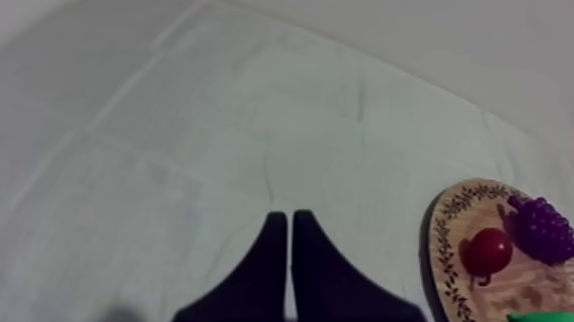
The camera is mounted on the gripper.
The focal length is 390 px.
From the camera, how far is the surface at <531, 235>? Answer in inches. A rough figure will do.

16 in from the camera.

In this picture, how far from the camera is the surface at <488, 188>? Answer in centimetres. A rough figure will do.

The camera is 47 cm from the surface at <488, 188>.

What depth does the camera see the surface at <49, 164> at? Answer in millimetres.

Its depth is about 328 mm.

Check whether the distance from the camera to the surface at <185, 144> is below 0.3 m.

no

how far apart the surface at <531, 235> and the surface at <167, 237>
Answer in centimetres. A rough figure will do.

~41 cm

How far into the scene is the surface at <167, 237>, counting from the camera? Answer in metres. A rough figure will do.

It's about 0.31 m away.

